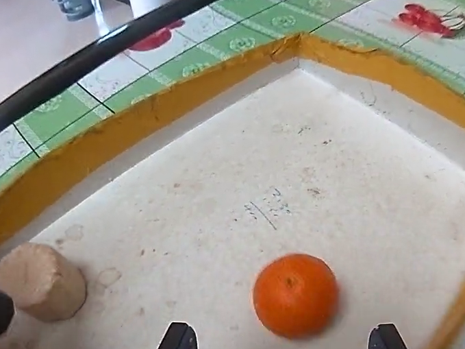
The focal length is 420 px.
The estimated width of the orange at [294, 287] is 1.4 inches.
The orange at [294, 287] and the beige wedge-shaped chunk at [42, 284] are 4.2 inches apart.
